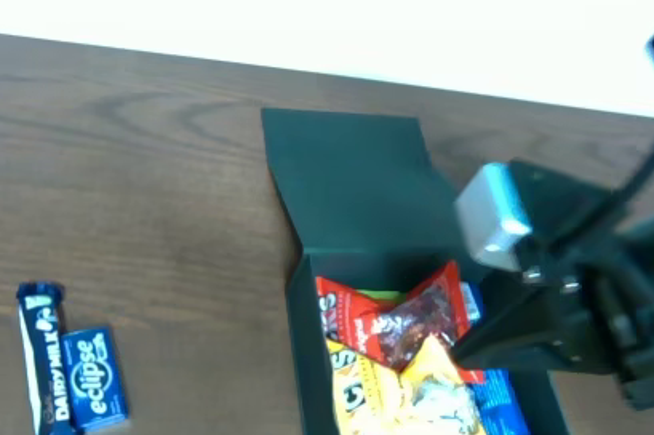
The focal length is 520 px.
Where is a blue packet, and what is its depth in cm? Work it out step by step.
Position in the image: (98, 407)
Endpoints: (86, 329), (102, 425)
Apparent size = sqrt((102 - 86)^2 + (425 - 329)^2) = 97 px
Actual size: about 7.9 cm
Distance = focal length * actual size / apparent size = 520 * 7.9 / 97 = 42.4 cm
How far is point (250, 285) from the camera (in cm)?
50.1
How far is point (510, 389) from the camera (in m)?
0.448
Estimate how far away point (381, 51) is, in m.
0.641
